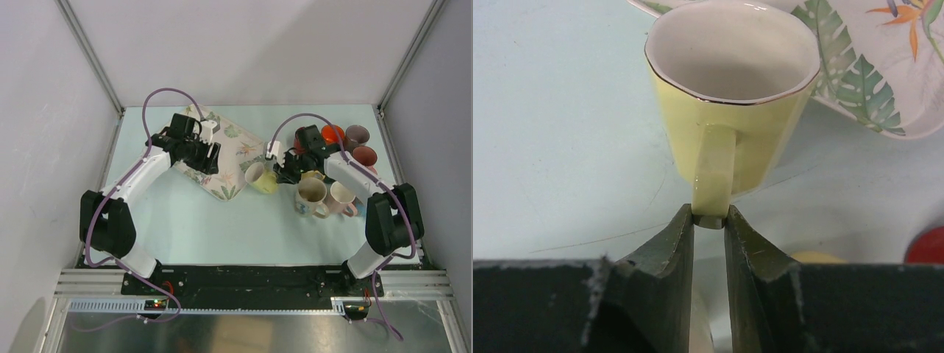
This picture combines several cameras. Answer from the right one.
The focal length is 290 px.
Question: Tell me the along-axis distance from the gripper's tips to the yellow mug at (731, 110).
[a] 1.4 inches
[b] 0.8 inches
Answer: b

